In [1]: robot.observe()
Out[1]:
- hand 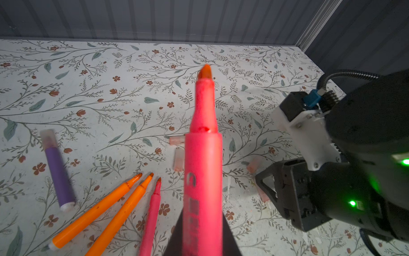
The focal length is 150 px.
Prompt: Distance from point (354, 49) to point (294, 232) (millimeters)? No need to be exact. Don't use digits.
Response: Six hundred forty-one millimetres

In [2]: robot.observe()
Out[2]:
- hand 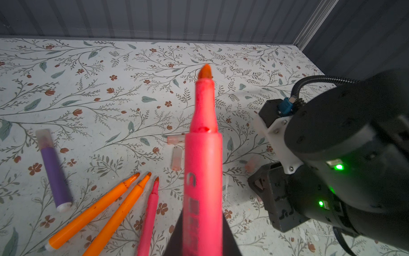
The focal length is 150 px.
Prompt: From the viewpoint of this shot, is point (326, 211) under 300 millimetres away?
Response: Yep

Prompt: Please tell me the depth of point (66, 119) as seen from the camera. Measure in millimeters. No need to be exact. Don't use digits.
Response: Two hundred sixty-nine millimetres

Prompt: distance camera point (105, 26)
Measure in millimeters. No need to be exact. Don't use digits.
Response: Four hundred twenty-six millimetres

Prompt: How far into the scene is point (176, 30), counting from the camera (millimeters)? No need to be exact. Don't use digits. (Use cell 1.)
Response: Four hundred ninety-seven millimetres

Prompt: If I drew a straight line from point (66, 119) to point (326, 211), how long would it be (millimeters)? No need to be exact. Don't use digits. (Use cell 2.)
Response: Three hundred ninety-nine millimetres

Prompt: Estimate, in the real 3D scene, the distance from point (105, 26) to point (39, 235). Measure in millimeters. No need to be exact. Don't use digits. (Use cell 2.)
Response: Four hundred seventy-two millimetres

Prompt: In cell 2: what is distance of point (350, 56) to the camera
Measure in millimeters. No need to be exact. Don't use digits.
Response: Five hundred fifty-five millimetres

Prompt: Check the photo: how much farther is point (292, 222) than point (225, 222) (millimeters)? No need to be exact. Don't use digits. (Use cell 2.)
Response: Ninety-nine millimetres

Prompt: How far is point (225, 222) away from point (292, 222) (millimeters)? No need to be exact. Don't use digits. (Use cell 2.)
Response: One hundred forty-six millimetres

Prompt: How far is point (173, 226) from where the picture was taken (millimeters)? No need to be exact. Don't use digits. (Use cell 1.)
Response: Two hundred twenty millimetres

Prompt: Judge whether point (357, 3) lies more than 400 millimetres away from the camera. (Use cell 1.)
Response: Yep

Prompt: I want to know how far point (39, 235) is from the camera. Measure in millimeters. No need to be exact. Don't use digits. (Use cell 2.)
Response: One hundred eighty-three millimetres

